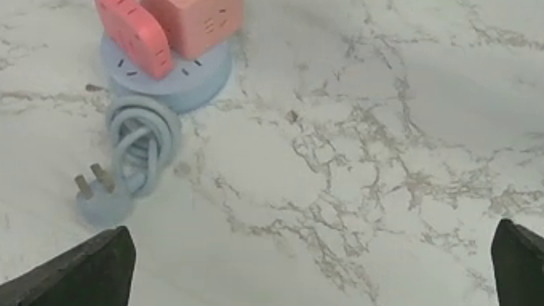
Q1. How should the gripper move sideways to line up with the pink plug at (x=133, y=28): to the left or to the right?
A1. left

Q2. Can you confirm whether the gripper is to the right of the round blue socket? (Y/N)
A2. Y

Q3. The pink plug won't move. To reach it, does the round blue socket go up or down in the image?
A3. up

